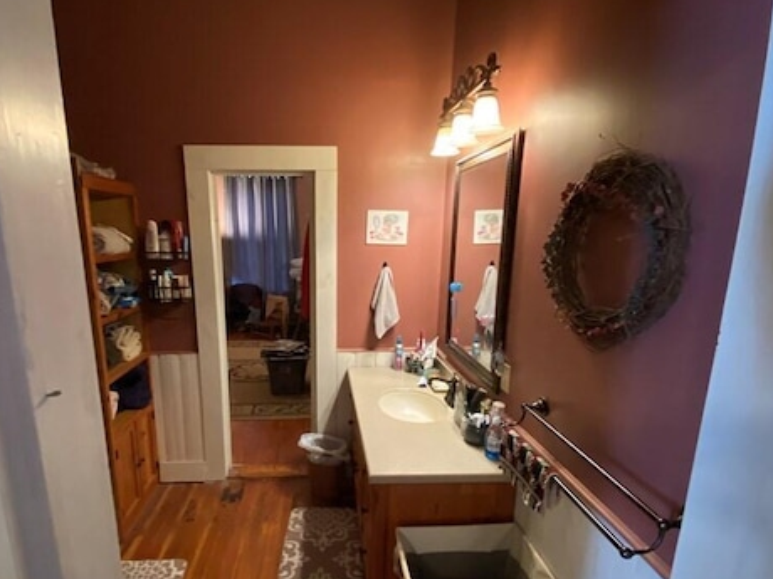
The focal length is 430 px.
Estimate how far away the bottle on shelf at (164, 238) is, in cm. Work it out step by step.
Opposite edges: (164, 219), (166, 256)
Actual size ≈ 21.0 cm
Apparent size = √((166 - 164)² + (256 - 219)²) = 37 px
Depth = focal length × actual size / apparent size = 430 × 21.0 / 37 = 244.1 cm
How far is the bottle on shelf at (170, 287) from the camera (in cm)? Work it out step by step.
Opposite edges: (168, 267), (168, 303)
Actual size ≈ 21.0 cm
Apparent size = 303 - 267 = 36 px
Depth = focal length × actual size / apparent size = 430 × 21.0 / 36 = 250.8 cm
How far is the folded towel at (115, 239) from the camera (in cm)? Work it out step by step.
Opposite edges: (92, 238), (134, 243)
Actual size ≈ 21.0 cm
Apparent size = √((134 - 92)² + (243 - 238)²) = 42 px
Depth = focal length × actual size / apparent size = 430 × 21.0 / 42 = 215.0 cm
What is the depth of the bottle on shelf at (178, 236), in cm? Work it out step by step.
Opposite edges: (179, 220), (180, 255)
Actual size ≈ 20.0 cm
Apparent size = √((180 - 179)² + (255 - 220)²) = 35 px
Depth = focal length × actual size / apparent size = 430 × 20.0 / 35 = 245.7 cm
